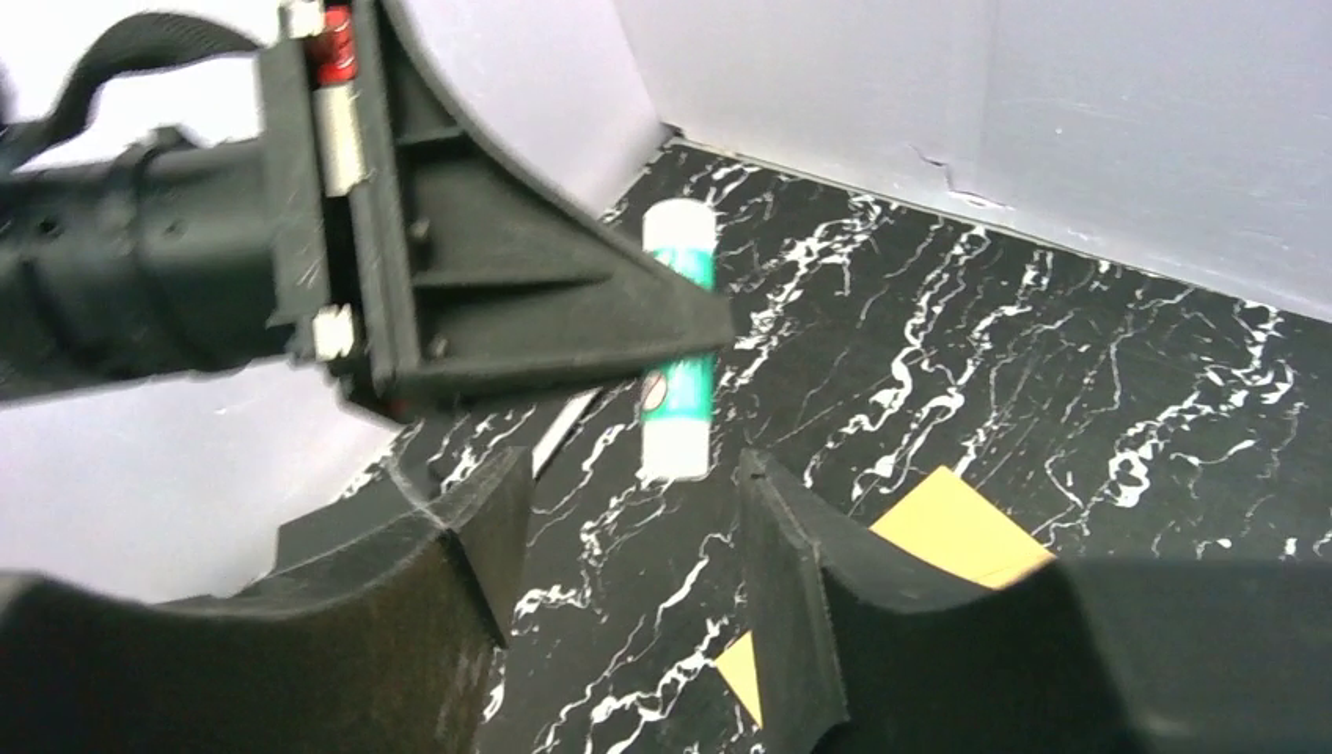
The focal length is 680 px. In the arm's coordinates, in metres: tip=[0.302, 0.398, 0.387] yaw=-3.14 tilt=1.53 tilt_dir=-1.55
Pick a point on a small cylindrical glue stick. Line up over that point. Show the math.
Small cylindrical glue stick: at (682, 219)
Where the gripper would land: (833, 747)
Error right in the image ≈ 0.015 m (measured parallel to the ground, though from here the point appears left of the landing spot)
Error up in the image ≈ 0.072 m
Image right, in the arm's axes = (cos(yaw), sin(yaw)) = (cos(-3.14), sin(-3.14)) = (-1.000, -0.002)
Image up, in the arm's axes = (-sin(yaw), cos(yaw)) = (0.002, -1.000)
Move = error right × image right + error up × image up = 0.015 × (-1.000, -0.002) + 0.072 × (0.002, -1.000) = (-0.015, -0.072) m
New position = tip + move = (0.302, 0.398) + (-0.015, -0.072) = (0.287, 0.326) m
Distance to move = √((-0.015)² + (-0.072)²) = 0.074 m
Lined up to begin with (within 0.02 m)? 0.074 ≥ 0.02, so no
